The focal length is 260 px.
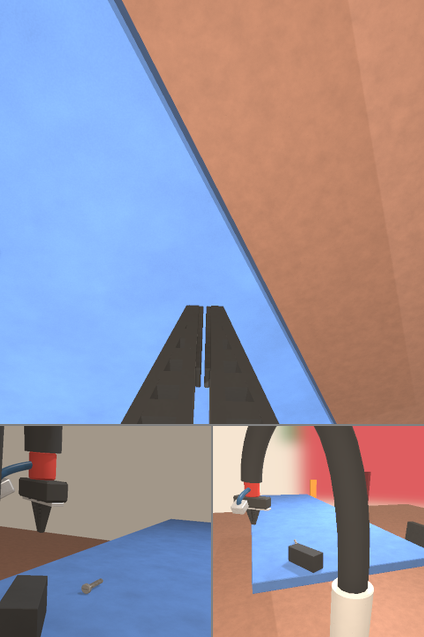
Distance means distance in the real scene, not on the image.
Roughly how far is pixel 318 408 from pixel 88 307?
0.844 ft

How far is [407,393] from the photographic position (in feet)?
5.79

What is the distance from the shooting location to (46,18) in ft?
0.35

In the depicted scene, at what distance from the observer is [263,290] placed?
189 millimetres

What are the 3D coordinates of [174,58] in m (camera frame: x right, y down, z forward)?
(-0.113, -0.455, 0.764)

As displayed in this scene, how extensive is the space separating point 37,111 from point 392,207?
1237mm

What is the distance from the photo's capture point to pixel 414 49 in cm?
78.9

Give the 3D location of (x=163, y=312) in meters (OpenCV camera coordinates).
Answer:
(-0.037, 0.074, 0.192)

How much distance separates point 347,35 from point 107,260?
3.064 feet

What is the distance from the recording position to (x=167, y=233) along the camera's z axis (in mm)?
159

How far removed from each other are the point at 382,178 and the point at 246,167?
1.718 ft

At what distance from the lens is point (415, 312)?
1368mm

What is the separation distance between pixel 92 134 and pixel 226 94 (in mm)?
773

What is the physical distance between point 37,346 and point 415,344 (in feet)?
6.44

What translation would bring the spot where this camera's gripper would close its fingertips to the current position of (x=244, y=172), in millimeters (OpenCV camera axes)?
(119, -181, 855)

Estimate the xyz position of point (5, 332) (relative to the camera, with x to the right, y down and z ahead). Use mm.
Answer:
(-156, 91, 193)

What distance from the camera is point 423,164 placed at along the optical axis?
3.182 feet

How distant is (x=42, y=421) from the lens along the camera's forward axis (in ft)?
0.84

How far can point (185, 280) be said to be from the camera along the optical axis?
17.8 cm
